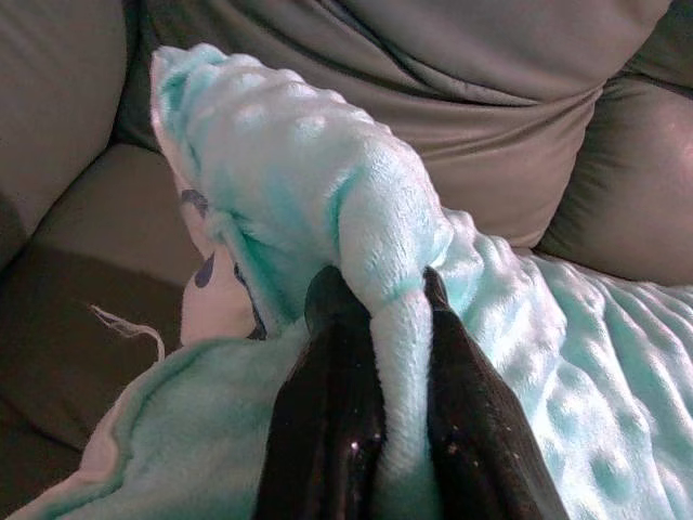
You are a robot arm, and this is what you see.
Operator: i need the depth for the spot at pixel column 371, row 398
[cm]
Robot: Somewhere near 6.2 cm.
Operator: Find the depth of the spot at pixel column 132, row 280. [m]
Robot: The depth is 0.316 m.
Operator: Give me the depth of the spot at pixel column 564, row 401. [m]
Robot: Its depth is about 0.116 m.
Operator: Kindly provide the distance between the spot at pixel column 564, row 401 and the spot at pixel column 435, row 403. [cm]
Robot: Approximately 7.2 cm.
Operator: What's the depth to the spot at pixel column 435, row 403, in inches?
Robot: Maybe 2.4 in.
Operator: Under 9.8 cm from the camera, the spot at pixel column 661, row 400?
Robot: Nope
